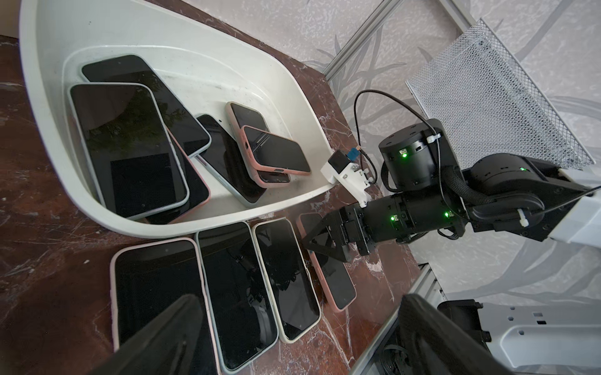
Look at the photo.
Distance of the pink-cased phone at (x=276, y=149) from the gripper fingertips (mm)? 290 mm
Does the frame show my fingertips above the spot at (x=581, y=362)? yes
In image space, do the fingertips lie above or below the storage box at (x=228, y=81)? below
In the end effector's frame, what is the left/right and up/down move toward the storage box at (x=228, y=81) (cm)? left 13.5 cm and up 7.4 cm
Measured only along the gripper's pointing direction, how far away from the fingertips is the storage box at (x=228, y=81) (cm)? 38.0 cm
